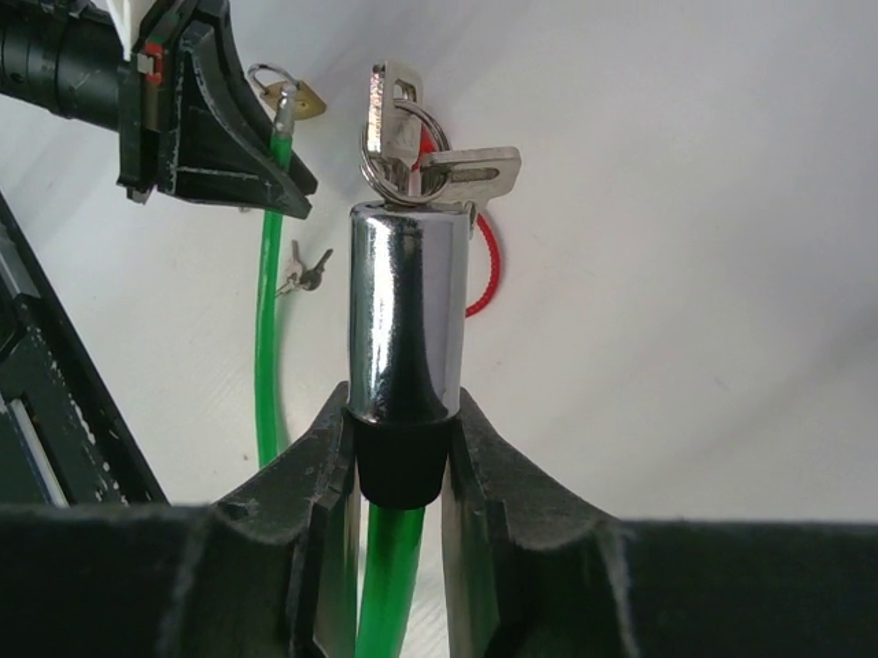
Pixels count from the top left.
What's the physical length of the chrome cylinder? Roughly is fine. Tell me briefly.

Roughly 39 millimetres.

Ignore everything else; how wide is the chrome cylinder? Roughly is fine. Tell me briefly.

About 21 millimetres across.

